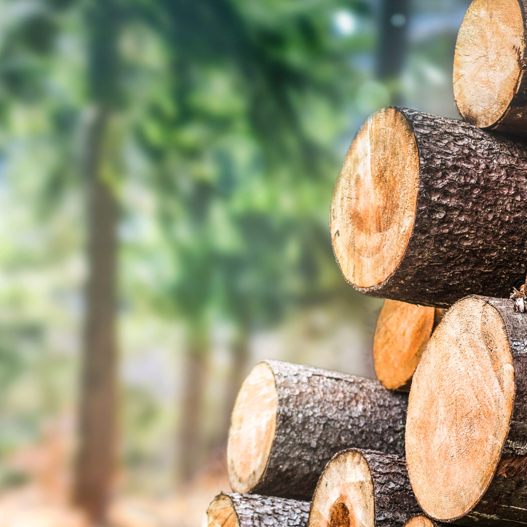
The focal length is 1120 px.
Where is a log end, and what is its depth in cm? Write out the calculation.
Pixel: (459, 409)
Endpoints: (441, 519), (478, 296)
Size in pixels = √((478 - 441)² + (519 - 296)²) = 226 px
Physical size ≈ 31.2 cm
Distance = focal length × physical size / size in pixels = 1120 × 31.2 / 226 = 154.6 cm
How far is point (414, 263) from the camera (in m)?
1.64
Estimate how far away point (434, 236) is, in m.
1.62
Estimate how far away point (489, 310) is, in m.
1.52
